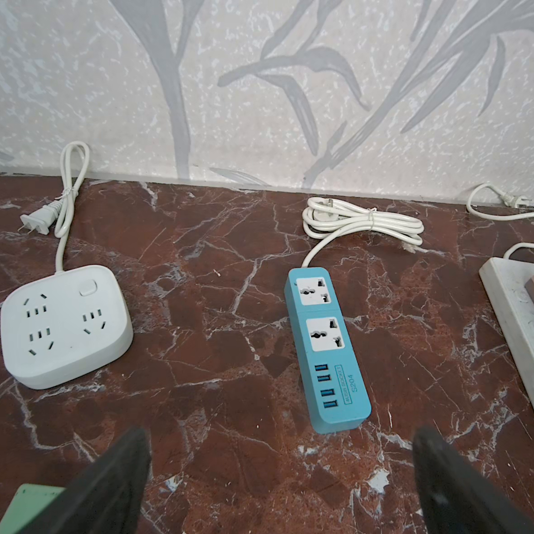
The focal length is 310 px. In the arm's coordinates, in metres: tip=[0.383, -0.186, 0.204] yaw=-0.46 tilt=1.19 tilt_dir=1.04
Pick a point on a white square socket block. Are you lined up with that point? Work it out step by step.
White square socket block: pixel (66, 325)
Where the gripper would land if it went straight down: (239, 514)
Offset right in the picture ≈ -0.169 m
Offset up in the picture ≈ 0.127 m
Picture right, in the arm's axes = (cos(yaw), sin(yaw)) = (cos(-0.46), sin(-0.46)) = (0.896, -0.444)
Picture up, in the arm's axes = (-sin(yaw), cos(yaw)) = (0.444, 0.896)
Move = offset right * picture right + offset up * picture up = -0.169 * (0.896, -0.444) + 0.127 * (0.444, 0.896) = (-0.095, 0.189) m
New position = tip + move = (0.383, -0.186) + (-0.095, 0.189) = (0.288, 0.003) m
Length of the move = sqrt((-0.095)^2 + 0.189^2) = 0.212 m
Lined up (within 0.02 m)? 0.212 >= 0.02, so no
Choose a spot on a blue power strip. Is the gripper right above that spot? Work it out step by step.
Blue power strip: pixel (328, 348)
Where the gripper would land if it went straight down: (239, 514)
Offset right in the picture ≈ 0.076 m
Offset up in the picture ≈ 0.120 m
Picture right, in the arm's axes = (cos(yaw), sin(yaw)) = (cos(-0.46), sin(-0.46)) = (0.896, -0.444)
Picture up, in the arm's axes = (-sin(yaw), cos(yaw)) = (0.444, 0.896)
Move = offset right * picture right + offset up * picture up = 0.076 * (0.896, -0.444) + 0.120 * (0.444, 0.896) = (0.121, 0.074) m
New position = tip + move = (0.383, -0.186) + (0.121, 0.074) = (0.504, -0.112) m
Length of the move = sqrt(0.121^2 + 0.074^2) = 0.142 m
Lined up (within 0.02 m)? 0.142 >= 0.02, so no
